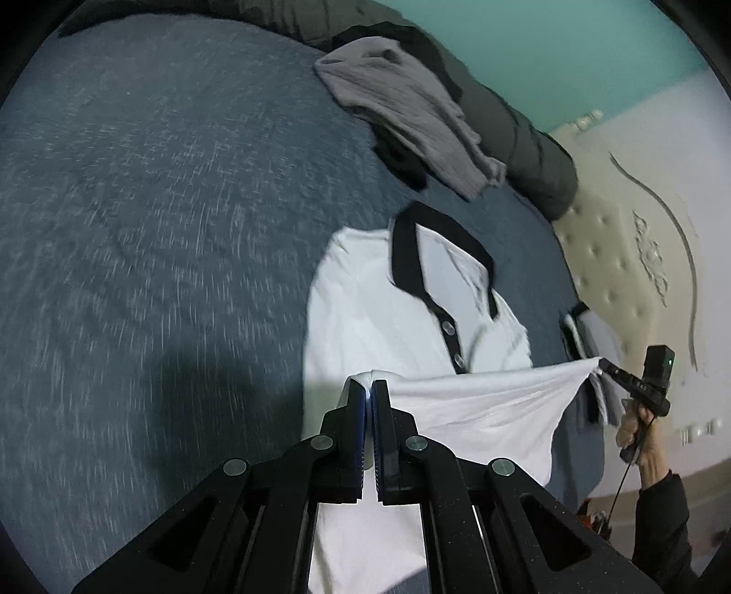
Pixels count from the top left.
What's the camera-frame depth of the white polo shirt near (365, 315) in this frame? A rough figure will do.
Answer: ~26 cm
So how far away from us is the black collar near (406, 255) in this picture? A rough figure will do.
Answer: ~33 cm
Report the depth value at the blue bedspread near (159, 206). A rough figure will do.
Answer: ~17 cm
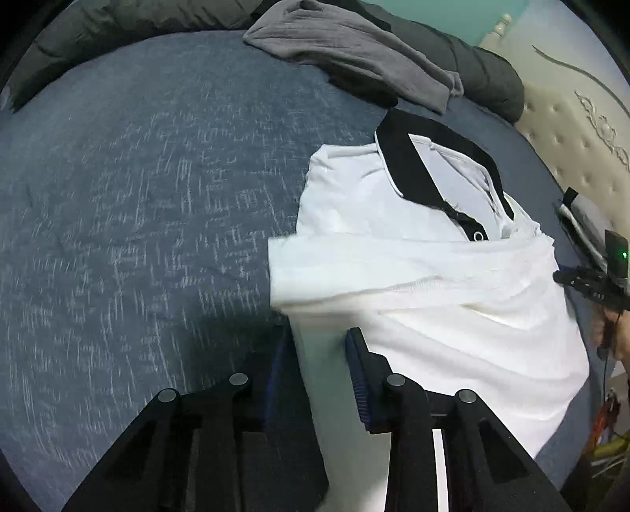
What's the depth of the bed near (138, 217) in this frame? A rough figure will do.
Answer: ~12 cm
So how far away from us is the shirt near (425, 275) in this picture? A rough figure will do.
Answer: ~15 cm
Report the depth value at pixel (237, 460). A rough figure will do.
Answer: ~4 cm
